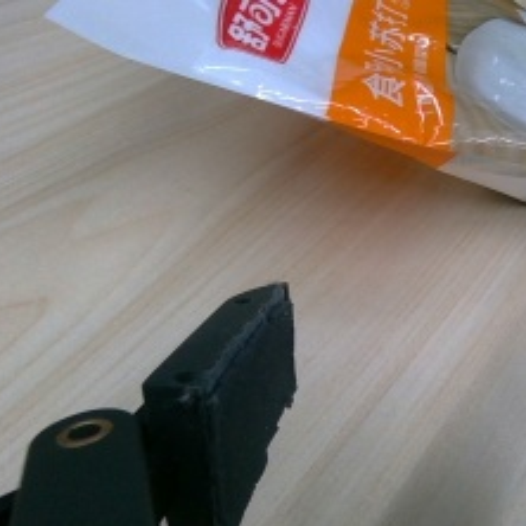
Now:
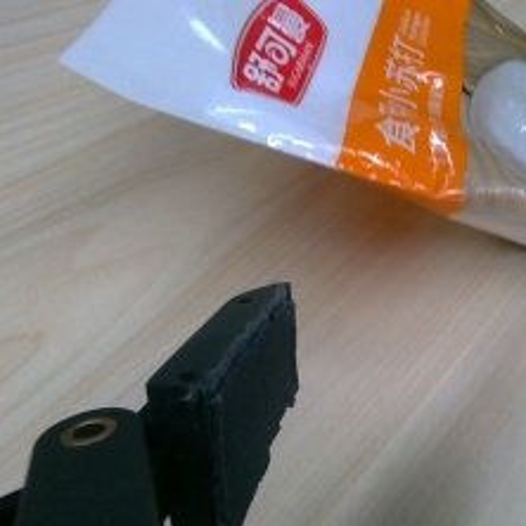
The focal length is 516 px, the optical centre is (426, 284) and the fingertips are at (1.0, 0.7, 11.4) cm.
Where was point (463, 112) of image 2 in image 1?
[449, 70]
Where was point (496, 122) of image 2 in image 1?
[481, 77]
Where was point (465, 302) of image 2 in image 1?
[460, 255]
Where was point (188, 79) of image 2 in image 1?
[175, 35]
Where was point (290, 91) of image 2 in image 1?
[276, 50]
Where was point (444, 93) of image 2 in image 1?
[429, 52]
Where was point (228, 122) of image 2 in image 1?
[216, 77]
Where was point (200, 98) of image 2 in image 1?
[187, 55]
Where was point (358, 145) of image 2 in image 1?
[346, 100]
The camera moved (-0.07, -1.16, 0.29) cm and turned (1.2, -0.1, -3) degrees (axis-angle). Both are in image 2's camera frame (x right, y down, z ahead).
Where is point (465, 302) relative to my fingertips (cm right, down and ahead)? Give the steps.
Match in image 1: (460, 255)
Lens distortion: small
With the camera's turn undone = (460, 255) rotated by (-1.2, 0.1, 3) degrees = (462, 268)
Shift in y = 268 - 302 = -34 px
Pixels from centre = 268 - 284 = -16 px
Depth = (focal length × move down - pixels from centre × move ahead) / shift = (516 × (-1.16) - (-16) × 0.29) / (-34) = (-598.56 - (-4.64)) / (-34) = -593.92 / (-34) = 17.5 cm
Right of the camera = (x - centre x) × depth / focal length = (465 - 426) × 17.5 / 516 = 1.3 cm
Down from the camera = (y - centre y) × depth / focal length = (302 - 284) × 17.5 / 516 = 0.6 cm
From the fingertips = (right, down, depth) - fingertips = (1.3, 0.6, 17.5) - (1.0, 0.7, 11.4) = (0.3, -0.1, 6.1) cm
Between the fingers? no
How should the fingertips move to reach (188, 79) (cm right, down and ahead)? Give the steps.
Match in image 1: (175, 35)
Lens distortion: small
With the camera's turn undone = (175, 35) rotated by (-1.2, 0.1, 3) degrees = (192, 36)
Shift in y = 36 - 79 = -43 px
Pixels from centre = 36 - 284 = -248 px
Depth = (focal length × move down - pixels from centre × move ahead) / shift = (516 × (-1.16) - (-248) × 0.29) / (-43) = (-598.56 - (-71.92)) / (-43) = -526.64 / (-43) = 12.2 cm
Right of the camera = (x - centre x) × depth / focal length = (188 - 426) × 12.2 / 516 = -5.6 cm
Down from the camera = (y - centre y) × depth / focal length = (79 - 284) × 12.2 / 516 = -4.8 cm
From the fingertips = (right, down, depth) - fingertips = (-5.6, -4.8, 12.2) - (1.0, 0.7, 11.4) = (-6.6, -5.5, 0.8) cm
Between the fingers? no
